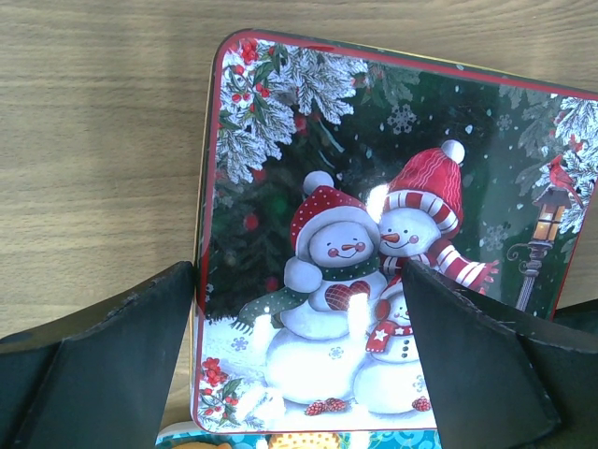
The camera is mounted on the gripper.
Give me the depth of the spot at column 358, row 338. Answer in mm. 157
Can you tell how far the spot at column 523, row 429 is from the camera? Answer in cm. 7.2
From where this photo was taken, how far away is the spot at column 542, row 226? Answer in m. 0.145
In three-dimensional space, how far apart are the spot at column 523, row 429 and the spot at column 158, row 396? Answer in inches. 3.9
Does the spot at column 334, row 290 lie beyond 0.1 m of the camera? Yes.
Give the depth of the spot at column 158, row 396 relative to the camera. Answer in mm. 113
